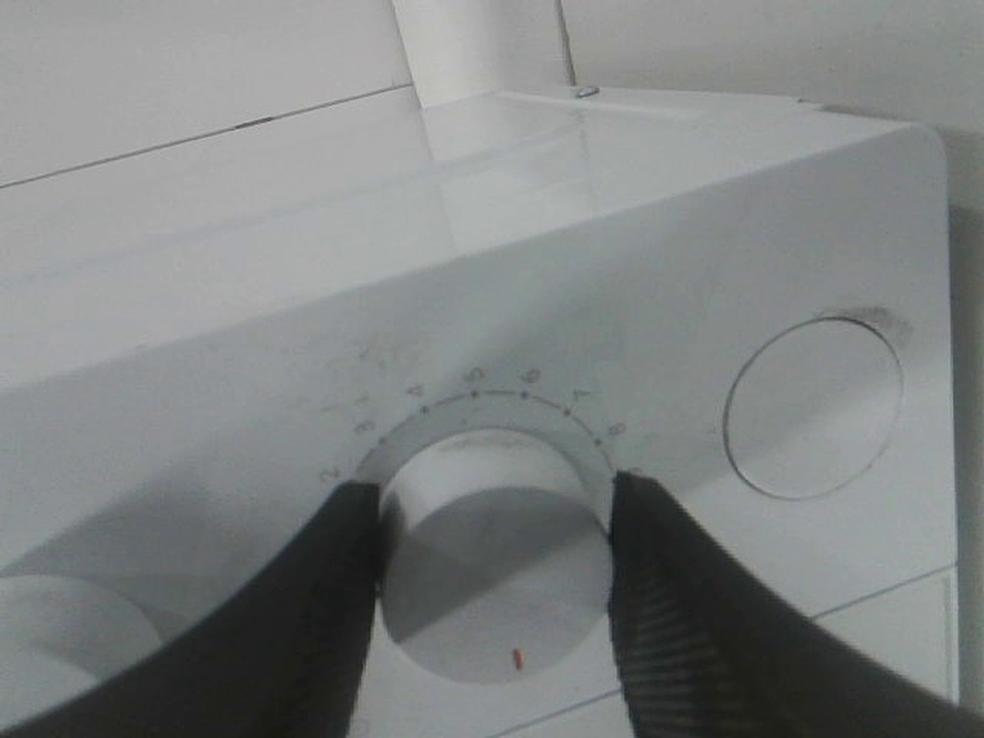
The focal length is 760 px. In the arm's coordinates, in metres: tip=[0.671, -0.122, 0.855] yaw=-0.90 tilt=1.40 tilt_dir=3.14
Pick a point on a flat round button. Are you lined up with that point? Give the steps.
Flat round button: pixel (814, 406)
Where the gripper would land, going straight down: (493, 538)
Offset right in the picture ≈ -0.007 m (measured parallel to the ground, though from here the point appears right of the landing spot)
Offset up in the picture ≈ -0.011 m (measured parallel to the ground, though from here the point appears above the landing spot)
Picture right, in the arm's axes = (cos(yaw), sin(yaw)) = (cos(-0.90), sin(-0.90)) = (0.622, -0.783)
Picture up, in the arm's axes = (-sin(yaw), cos(yaw)) = (0.783, 0.622)
Move = offset right × picture right + offset up × picture up = -0.007 × (0.622, -0.783) + (-0.011) × (0.783, 0.622) = (-0.013, -0.001) m
New position = tip + move = (0.671, -0.122) + (-0.013, -0.001) = (0.658, -0.123) m
Length of the move = √((-0.013)² + (-0.001)²) = 0.013 m
Lined up (within 0.02 m)? 0.013 < 0.02, so yes
